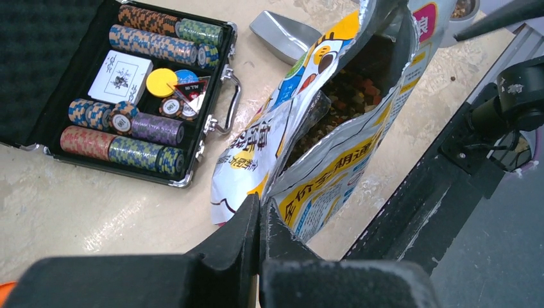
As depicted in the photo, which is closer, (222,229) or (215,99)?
(222,229)

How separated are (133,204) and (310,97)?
1.169 feet

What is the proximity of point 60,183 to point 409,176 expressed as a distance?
54.4cm

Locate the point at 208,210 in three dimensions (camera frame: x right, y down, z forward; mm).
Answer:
(-102, 80, 411)

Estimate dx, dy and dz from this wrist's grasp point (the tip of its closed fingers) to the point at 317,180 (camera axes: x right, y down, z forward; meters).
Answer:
(0.035, -0.008, 0.034)

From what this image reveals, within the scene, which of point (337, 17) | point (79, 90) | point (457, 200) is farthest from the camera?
point (337, 17)

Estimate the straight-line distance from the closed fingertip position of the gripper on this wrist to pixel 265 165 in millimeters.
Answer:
20

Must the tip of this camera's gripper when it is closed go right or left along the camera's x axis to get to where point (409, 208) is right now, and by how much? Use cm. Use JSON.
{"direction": "right", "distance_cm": 22.1}

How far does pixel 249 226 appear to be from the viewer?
0.333ft

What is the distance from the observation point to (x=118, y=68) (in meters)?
0.44

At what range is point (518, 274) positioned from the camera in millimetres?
419

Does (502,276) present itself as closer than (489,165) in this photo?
Yes

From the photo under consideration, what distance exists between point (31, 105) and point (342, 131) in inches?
17.35

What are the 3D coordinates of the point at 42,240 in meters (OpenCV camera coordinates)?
(-0.323, 0.117, 0.376)

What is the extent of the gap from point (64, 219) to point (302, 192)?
38.6cm

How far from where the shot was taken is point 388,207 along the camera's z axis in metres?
0.44

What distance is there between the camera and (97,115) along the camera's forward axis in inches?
15.43

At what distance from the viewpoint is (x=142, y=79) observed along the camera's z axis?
440mm

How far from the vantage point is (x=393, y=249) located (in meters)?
0.41

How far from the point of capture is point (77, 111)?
39.1 centimetres

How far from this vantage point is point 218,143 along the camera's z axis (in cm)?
44.5

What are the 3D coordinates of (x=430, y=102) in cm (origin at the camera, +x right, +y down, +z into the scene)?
(28.8, -10.1, 51.3)

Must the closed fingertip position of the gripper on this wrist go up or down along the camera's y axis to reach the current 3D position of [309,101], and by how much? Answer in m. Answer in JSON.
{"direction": "up", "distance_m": 0.054}

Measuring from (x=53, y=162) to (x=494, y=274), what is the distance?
0.69m

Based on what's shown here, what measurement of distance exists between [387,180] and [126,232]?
1.341ft

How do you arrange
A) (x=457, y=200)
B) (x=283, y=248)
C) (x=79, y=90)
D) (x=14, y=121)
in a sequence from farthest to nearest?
(x=457, y=200) > (x=79, y=90) > (x=14, y=121) > (x=283, y=248)
